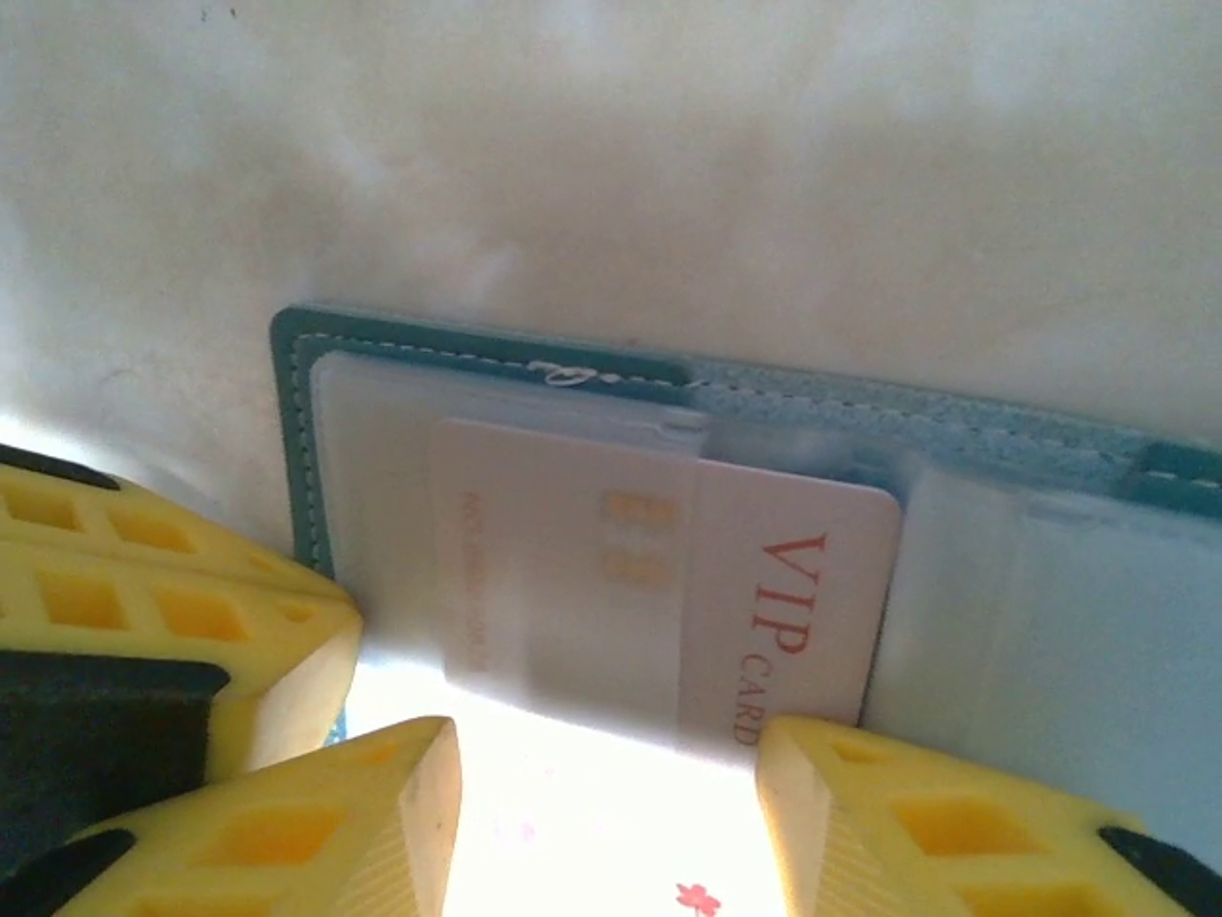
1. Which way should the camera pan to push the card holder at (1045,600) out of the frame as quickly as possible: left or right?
left
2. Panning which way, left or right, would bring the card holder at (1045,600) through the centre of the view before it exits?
right
